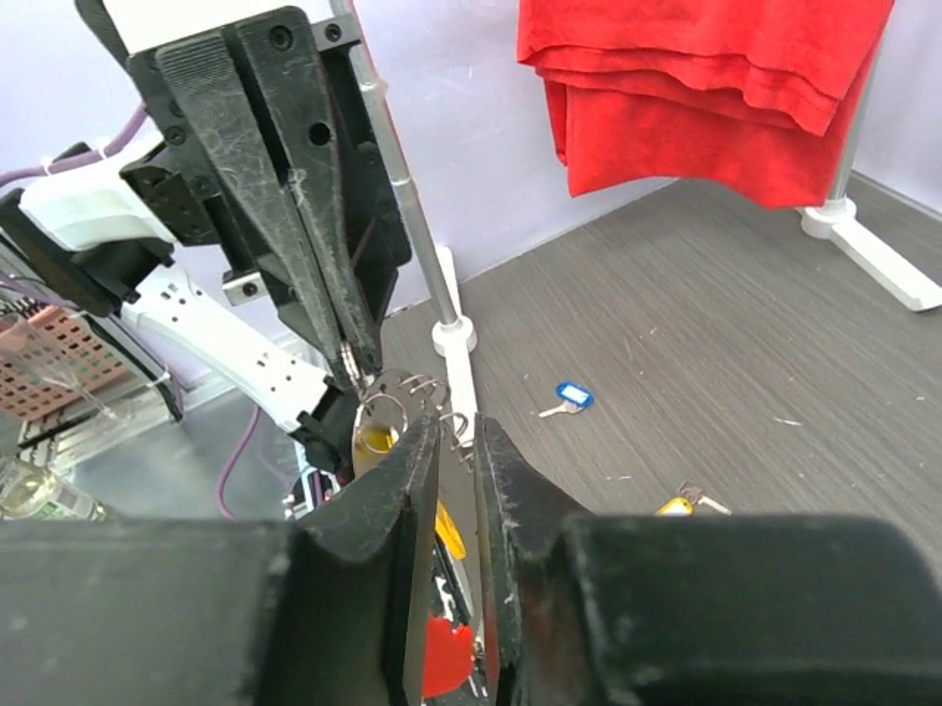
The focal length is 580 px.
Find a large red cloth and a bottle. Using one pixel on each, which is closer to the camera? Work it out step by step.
Large red cloth: at (733, 94), depth ≈ 53.8 cm
Bottle: at (34, 493), depth ≈ 67.7 cm
Depths: 53.8 < 67.7
Answer: large red cloth
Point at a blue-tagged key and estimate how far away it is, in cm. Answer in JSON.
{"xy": [577, 397], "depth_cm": 67.0}
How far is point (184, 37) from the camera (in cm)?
18.6
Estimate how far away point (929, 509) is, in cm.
49.8
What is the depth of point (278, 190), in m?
0.184
